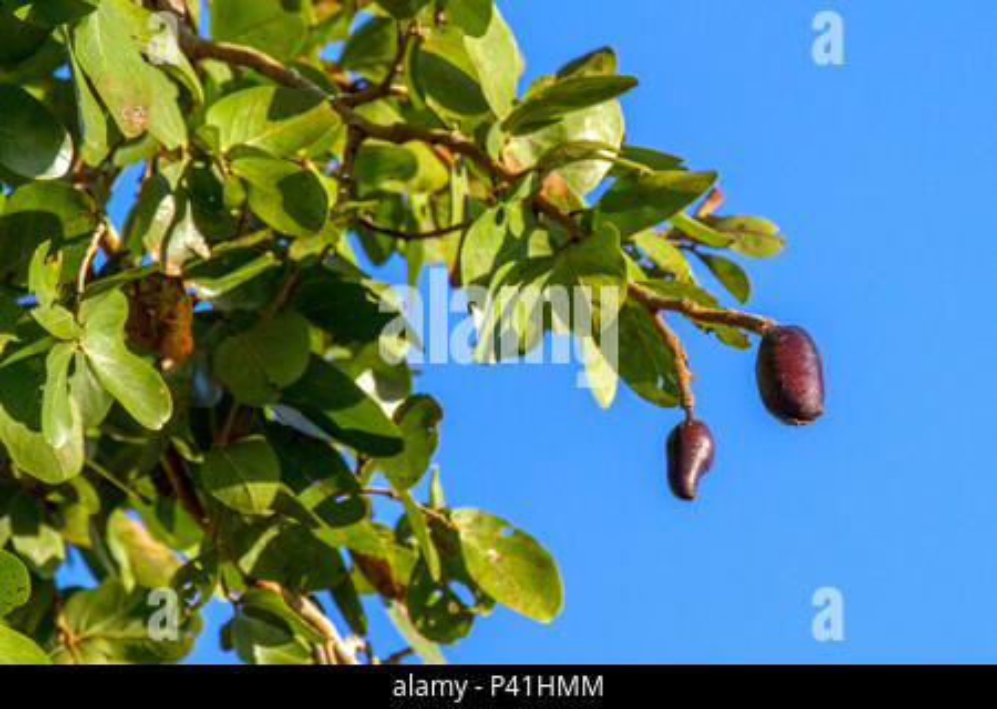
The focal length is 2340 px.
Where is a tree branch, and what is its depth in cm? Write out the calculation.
Position in the image: (342, 105)
Endpoints: (178, 29), (519, 176)
Span in pixels = √((519 - 178)² + (176 - 29)²) = 371 px
Physical span ≈ 16.6 cm
Depth = focal length · physical span / span in pixels = 2340 · 16.6 / 371 = 104.7 cm
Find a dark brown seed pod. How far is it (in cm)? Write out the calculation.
Position in the image: (789, 375)
Endpoints: (780, 326), (800, 424)
Span in pixels = √((800 - 780)² + (424 - 326)²) = 100 px
Physical span ≈ 3.6 cm
Depth = focal length · physical span / span in pixels = 2340 · 3.6 / 100 = 84.2 cm
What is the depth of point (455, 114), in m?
1.03
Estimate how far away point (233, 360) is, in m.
1.03
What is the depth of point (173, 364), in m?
1.06
